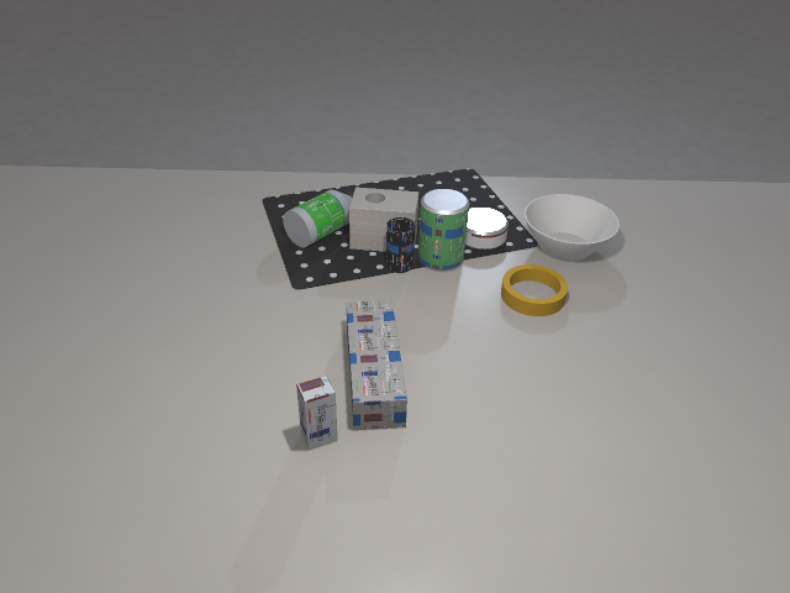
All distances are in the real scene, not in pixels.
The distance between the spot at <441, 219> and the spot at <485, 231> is 12.0 cm.
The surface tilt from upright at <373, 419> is 0°.
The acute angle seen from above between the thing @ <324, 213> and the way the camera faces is 41°.
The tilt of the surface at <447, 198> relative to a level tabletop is 0°.
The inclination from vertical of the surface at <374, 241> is 0°.
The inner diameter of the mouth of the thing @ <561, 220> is 14.6 cm.
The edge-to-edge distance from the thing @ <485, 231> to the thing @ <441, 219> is 1.8 cm.
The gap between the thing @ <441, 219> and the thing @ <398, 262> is 1.1 cm.
